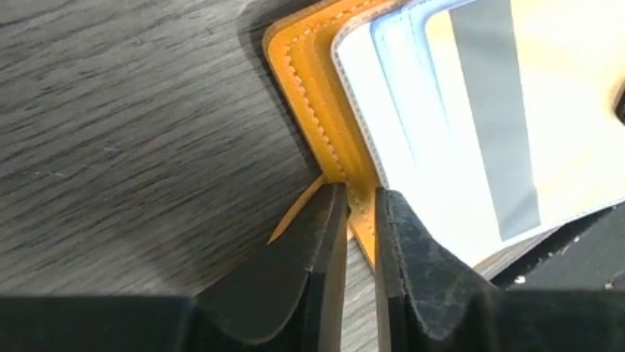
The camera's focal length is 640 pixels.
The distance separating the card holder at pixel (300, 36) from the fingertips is 4 cm.
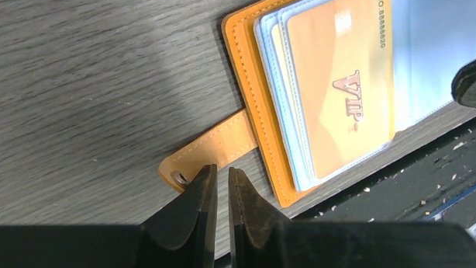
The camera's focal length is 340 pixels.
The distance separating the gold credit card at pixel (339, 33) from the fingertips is 8 cm.
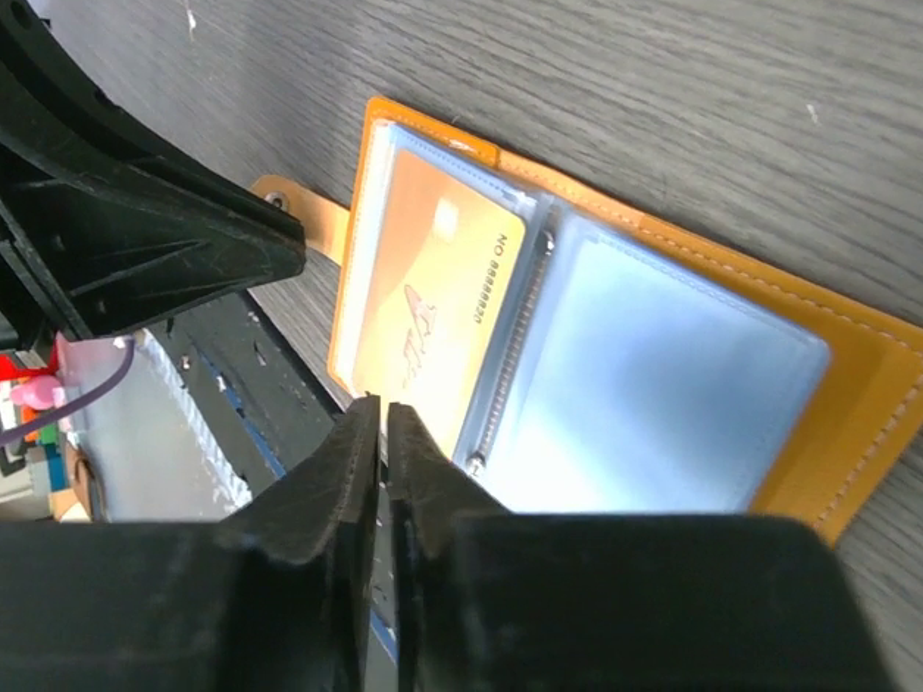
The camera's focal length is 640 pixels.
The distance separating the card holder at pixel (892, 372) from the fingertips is 10 cm.
